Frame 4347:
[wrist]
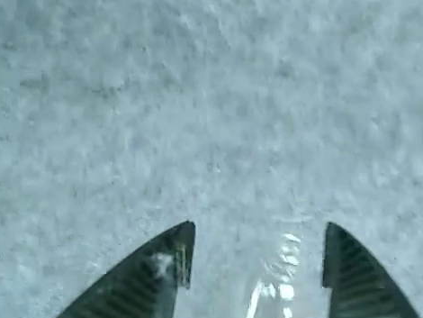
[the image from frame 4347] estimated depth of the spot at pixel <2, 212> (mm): 213
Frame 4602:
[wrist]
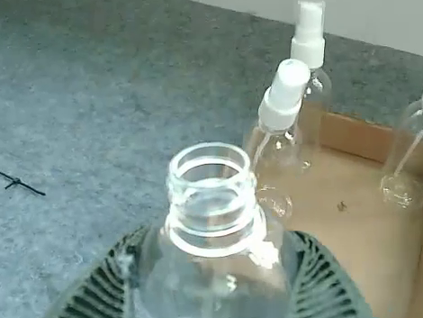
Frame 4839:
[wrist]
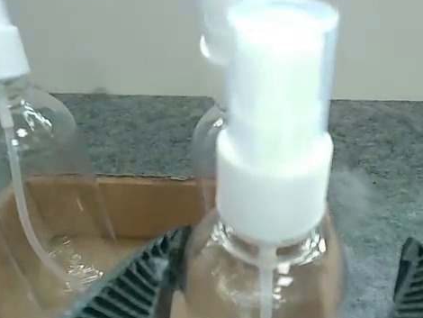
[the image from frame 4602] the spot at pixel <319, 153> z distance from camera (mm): 350
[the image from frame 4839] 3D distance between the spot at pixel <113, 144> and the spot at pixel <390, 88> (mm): 218
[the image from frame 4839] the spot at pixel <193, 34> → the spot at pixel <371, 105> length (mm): 152
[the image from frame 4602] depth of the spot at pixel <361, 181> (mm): 333
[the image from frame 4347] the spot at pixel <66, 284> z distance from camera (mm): 231
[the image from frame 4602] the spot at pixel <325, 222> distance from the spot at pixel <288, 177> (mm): 49
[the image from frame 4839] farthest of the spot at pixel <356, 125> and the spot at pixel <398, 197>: spot at pixel <356, 125>
